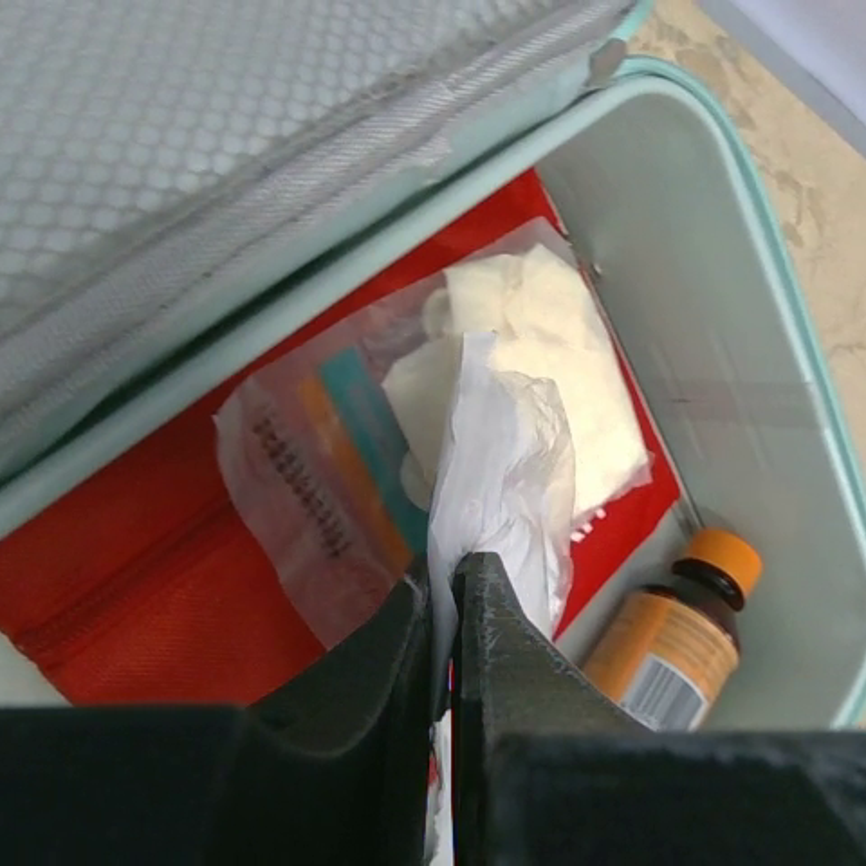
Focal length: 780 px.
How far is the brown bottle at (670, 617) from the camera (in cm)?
26.6
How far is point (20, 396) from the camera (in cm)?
9.6
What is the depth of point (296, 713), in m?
0.078
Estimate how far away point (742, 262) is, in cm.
22.7
